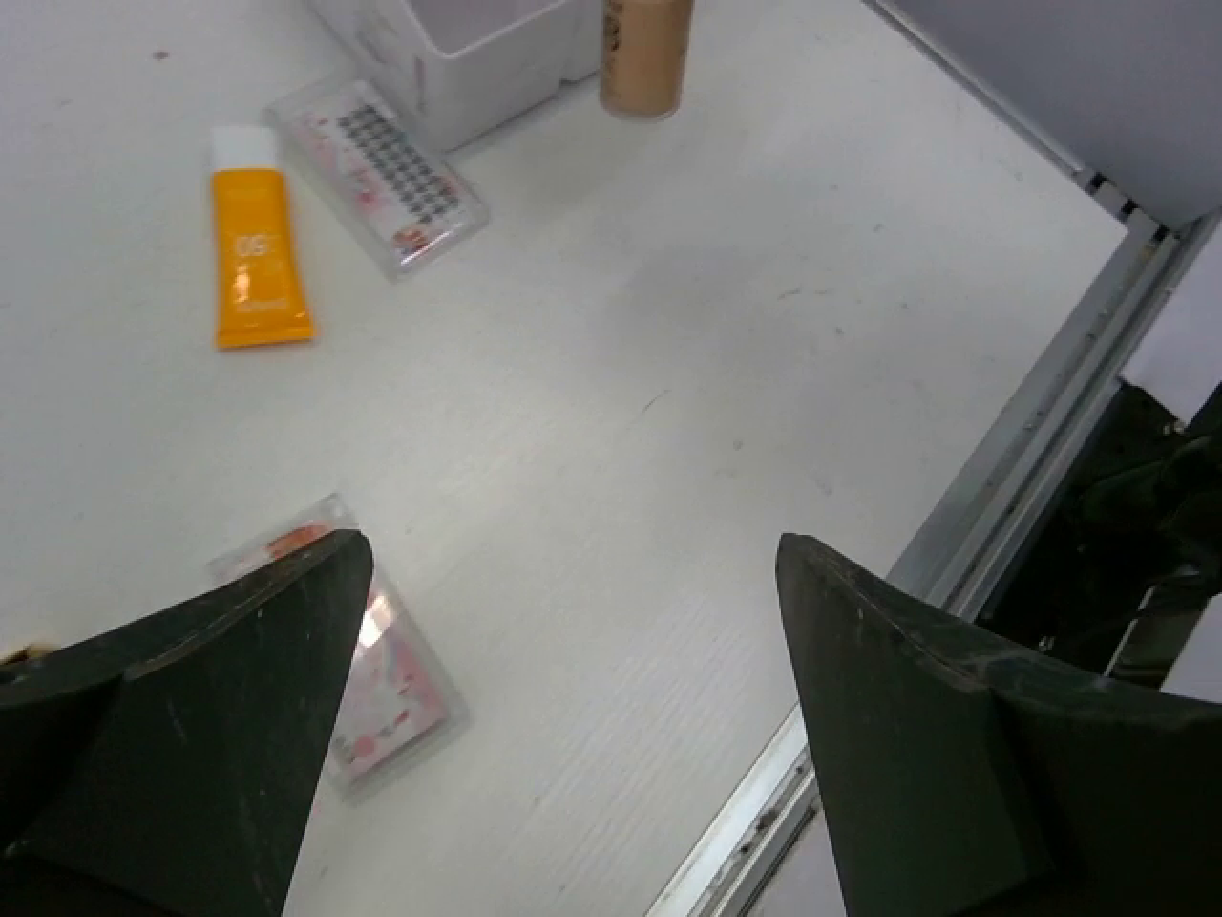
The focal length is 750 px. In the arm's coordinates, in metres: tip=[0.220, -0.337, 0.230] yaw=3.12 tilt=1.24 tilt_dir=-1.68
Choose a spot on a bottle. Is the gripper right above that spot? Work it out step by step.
Bottle: at (646, 33)
Where the gripper would land: (480, 653)
Offset right in the picture ≈ 0.037 m
Offset up in the picture ≈ 0.216 m
Picture right, in the arm's axes = (cos(yaw), sin(yaw)) = (cos(3.12), sin(3.12)) = (-1.000, 0.022)
Picture up, in the arm's axes = (-sin(yaw), cos(yaw)) = (-0.022, -1.000)
Move = offset right * picture right + offset up * picture up = 0.037 * (-1.000, 0.022) + 0.216 * (-0.022, -1.000) = (-0.042, -0.215) m
Target = tip + move = (0.220, -0.337) + (-0.042, -0.215) = (0.178, -0.552) m
Distance to move = sqrt((-0.042)^2 + (-0.215)^2) = 0.219 m
Lined up (within 0.02 m)? 0.219 >= 0.02, so no
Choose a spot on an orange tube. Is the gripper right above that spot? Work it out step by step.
Orange tube: at (260, 304)
Where the gripper would land: (480, 653)
Offset right in the picture ≈ -0.116 m
Offset up in the picture ≈ 0.160 m
Picture right, in the arm's axes = (cos(yaw), sin(yaw)) = (cos(3.12), sin(3.12)) = (-1.000, 0.022)
Picture up, in the arm's axes = (-sin(yaw), cos(yaw)) = (-0.022, -1.000)
Move = offset right * picture right + offset up * picture up = -0.116 * (-1.000, 0.022) + 0.160 * (-0.022, -1.000) = (0.112, -0.163) m
Target = tip + move = (0.220, -0.337) + (0.112, -0.163) = (0.332, -0.500) m
Distance to move = sqrt(0.112^2 + (-0.163)^2) = 0.198 m
Lined up (within 0.02 m)? 0.198 >= 0.02, so no
